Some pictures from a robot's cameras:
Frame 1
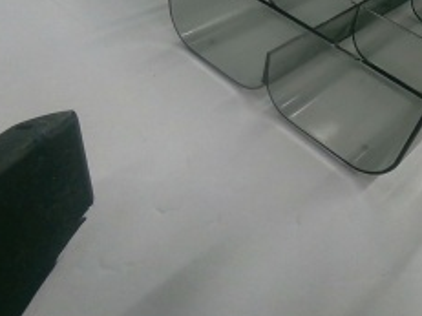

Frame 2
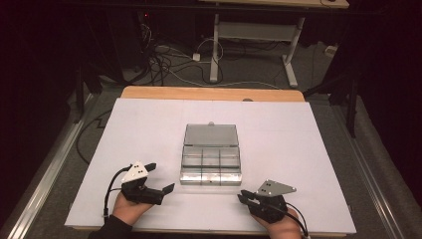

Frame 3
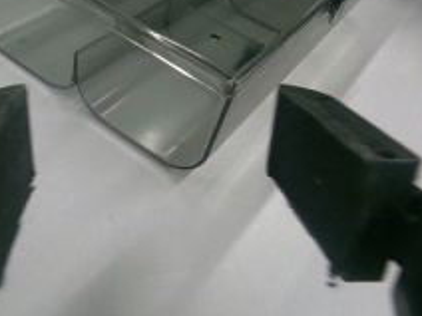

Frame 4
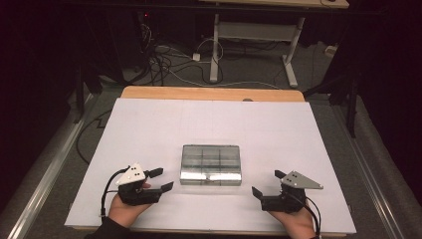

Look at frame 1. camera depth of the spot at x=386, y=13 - 20 centimeters
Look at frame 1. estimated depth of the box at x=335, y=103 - 14 centimeters
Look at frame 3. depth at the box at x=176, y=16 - 20 centimeters
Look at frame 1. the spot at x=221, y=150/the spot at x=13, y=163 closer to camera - the spot at x=13, y=163
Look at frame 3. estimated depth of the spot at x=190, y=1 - 21 centimeters
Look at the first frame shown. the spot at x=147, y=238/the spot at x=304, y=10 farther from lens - the spot at x=304, y=10
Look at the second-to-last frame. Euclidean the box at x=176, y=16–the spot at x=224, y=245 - 11 centimeters
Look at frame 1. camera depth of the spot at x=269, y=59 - 15 centimeters
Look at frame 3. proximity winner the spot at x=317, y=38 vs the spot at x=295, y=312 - the spot at x=295, y=312
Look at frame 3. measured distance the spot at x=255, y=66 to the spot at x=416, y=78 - 15 centimeters
